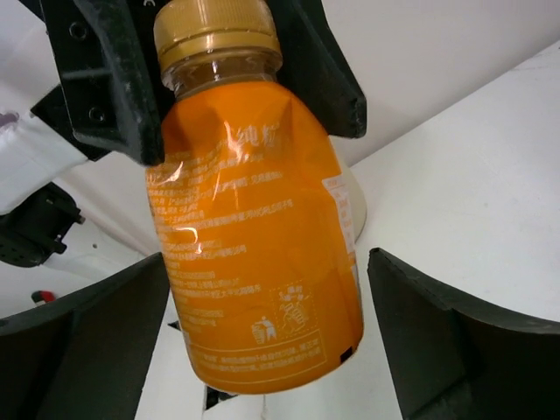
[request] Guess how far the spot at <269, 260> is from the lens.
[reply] 9.8 centimetres
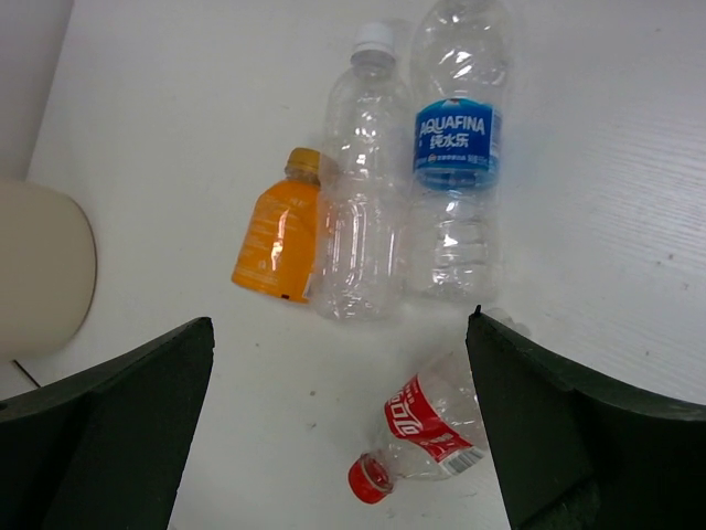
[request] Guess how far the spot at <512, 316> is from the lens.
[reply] 29.2 centimetres
